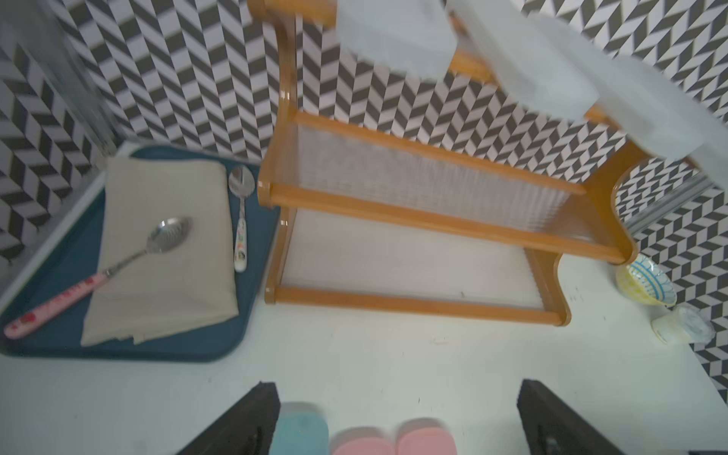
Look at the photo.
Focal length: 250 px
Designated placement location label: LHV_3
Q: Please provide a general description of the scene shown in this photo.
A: A wooden-framed shelf unit stands on a white surface in front of a wall with a black, grey and white geometric pattern. To the left is a dark blue tray with a beige cloth and two spoons, and to the right are a small patterned bowl and a whitish, cup-like object. Pale blue and pink objects are partly visible along the bottom edge, near two dark gripper fingers.
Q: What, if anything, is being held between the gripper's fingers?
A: Nothing
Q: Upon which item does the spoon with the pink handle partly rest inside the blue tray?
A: The beige cloth
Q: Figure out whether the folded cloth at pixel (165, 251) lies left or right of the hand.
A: Left, I think.
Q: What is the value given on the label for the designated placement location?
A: LHV_3
